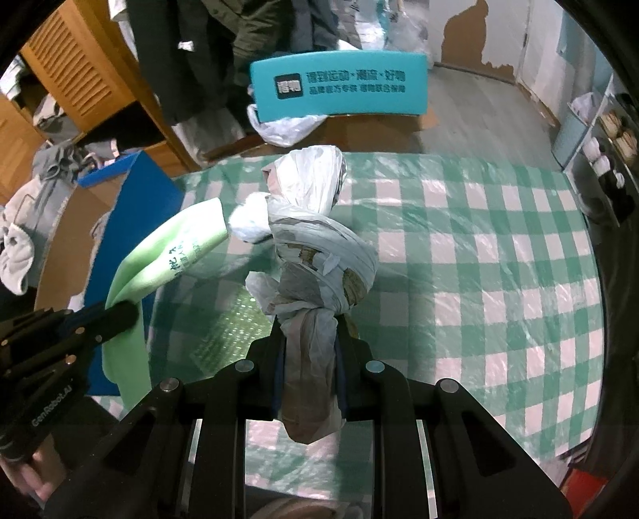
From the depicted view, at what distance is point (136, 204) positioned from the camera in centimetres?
24.7

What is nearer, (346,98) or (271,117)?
(346,98)

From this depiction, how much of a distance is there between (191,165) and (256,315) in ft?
2.636

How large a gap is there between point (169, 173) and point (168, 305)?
808 millimetres

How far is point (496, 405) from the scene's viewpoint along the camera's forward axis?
166 mm

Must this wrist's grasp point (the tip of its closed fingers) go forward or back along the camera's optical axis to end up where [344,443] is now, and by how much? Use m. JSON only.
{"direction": "forward", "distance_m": 0.053}

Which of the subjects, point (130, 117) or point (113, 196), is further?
point (130, 117)

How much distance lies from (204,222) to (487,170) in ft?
1.107

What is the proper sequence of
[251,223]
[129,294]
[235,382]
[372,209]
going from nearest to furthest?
[235,382]
[129,294]
[251,223]
[372,209]

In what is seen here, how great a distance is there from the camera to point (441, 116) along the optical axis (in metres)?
0.820

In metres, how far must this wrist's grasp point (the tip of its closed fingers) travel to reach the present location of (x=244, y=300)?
0.151

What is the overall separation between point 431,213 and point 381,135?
1.054 feet

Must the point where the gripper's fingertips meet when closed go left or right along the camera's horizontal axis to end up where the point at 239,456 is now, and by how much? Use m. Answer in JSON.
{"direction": "left", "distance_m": 0.018}

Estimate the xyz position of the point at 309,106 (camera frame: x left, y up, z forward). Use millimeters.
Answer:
(0, 299, 419)

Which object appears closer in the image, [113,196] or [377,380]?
[377,380]

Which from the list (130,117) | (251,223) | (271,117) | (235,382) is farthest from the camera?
(130,117)

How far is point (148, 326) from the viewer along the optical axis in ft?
0.877

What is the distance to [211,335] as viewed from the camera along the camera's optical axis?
0.808ft

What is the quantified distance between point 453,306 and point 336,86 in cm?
41.9

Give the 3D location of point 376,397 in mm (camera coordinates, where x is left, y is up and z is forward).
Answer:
(-21, -43, 65)

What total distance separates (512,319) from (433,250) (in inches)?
5.06

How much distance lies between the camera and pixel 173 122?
0.489 meters

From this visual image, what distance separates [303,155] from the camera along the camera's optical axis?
119mm

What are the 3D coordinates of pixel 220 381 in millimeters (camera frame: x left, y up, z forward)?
(28, -39, 67)

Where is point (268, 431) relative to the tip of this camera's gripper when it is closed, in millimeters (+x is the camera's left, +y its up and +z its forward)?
(41, -135, 69)

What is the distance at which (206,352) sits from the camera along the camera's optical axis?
0.782ft

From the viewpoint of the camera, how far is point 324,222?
0.353 feet
